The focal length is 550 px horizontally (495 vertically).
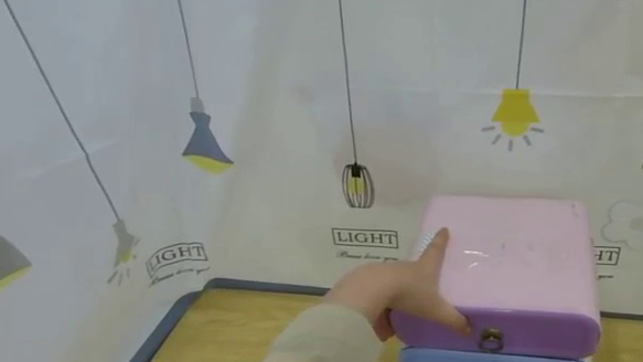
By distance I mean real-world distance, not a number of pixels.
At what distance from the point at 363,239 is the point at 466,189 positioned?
0.175 m

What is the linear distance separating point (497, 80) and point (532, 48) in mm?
51

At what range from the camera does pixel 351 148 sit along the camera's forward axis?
2.262ft

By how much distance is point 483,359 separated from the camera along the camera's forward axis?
0.530 metres

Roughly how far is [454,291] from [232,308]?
42.9 cm

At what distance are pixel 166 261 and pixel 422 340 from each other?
410mm

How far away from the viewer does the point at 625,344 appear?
0.659 m

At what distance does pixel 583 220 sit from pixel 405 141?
0.231 m

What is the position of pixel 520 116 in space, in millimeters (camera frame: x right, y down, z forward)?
(223, -83, 603)

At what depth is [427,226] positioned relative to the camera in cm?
62.1

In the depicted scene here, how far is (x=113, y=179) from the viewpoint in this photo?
64.8 cm

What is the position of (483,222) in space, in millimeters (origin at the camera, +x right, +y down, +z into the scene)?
(178, 50, 590)

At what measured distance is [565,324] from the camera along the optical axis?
0.470m

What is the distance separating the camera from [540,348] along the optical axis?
0.491 metres

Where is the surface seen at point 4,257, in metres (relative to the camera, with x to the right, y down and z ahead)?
(-0.286, 0.081, 0.577)

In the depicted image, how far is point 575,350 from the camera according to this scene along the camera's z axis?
18.79 inches

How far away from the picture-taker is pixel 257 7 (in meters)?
0.615
